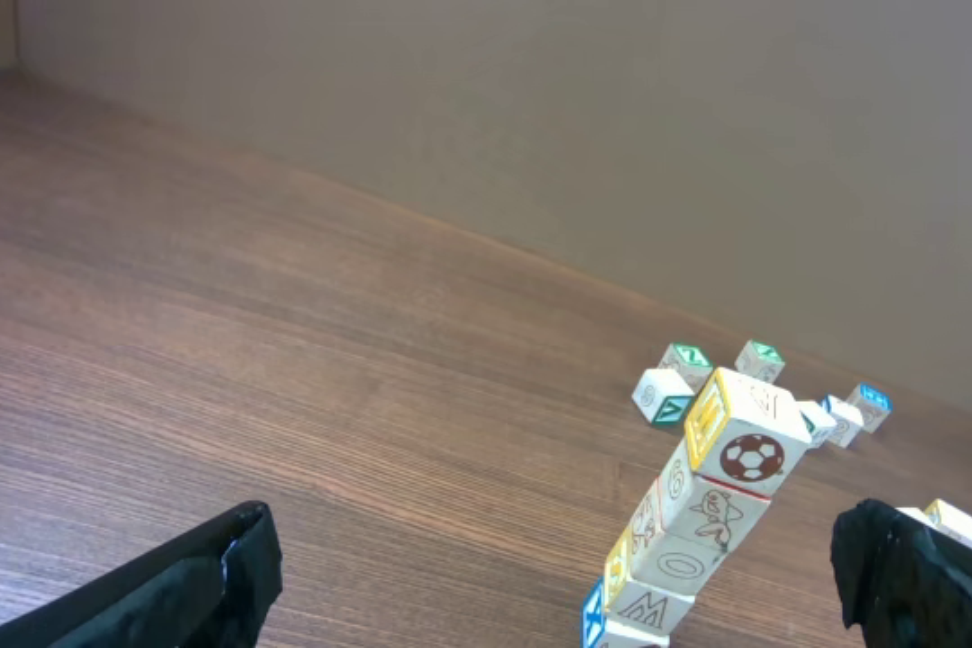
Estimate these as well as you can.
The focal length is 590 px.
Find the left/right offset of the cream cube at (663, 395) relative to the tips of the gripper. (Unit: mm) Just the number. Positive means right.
71
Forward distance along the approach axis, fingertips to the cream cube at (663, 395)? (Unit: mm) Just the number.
291
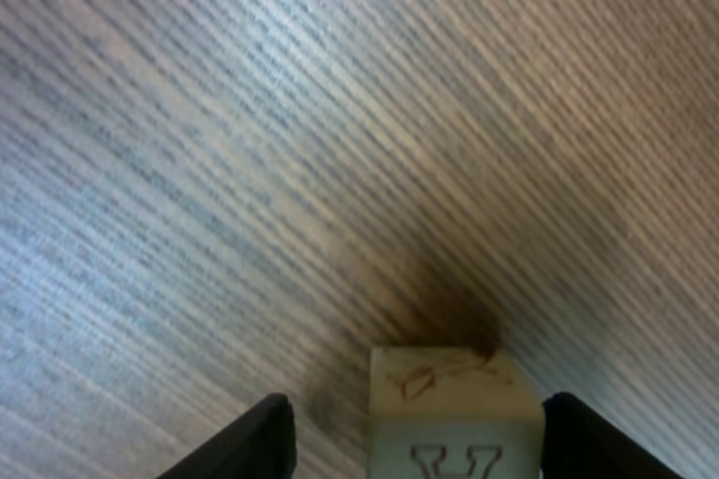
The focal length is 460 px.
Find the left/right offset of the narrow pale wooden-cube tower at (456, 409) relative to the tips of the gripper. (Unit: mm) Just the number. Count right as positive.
7
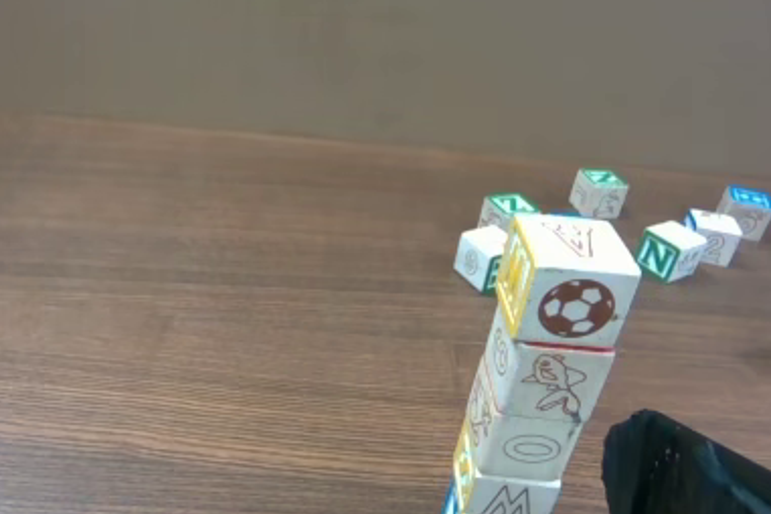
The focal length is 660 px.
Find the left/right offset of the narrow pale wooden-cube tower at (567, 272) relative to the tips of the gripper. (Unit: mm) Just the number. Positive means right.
75
